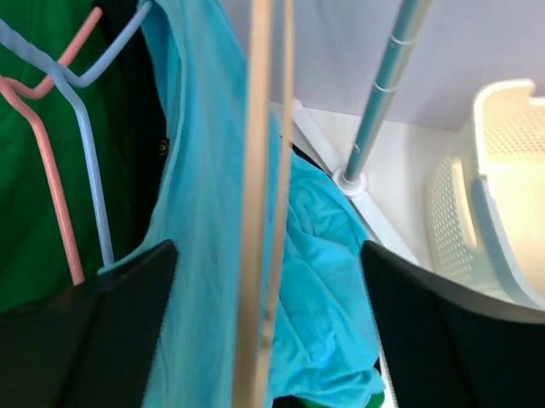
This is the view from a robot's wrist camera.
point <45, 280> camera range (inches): 5.5
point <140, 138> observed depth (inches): 7.9
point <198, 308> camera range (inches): 8.1
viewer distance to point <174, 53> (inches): 8.8
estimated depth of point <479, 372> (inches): 2.7
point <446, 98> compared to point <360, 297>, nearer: point <360, 297>
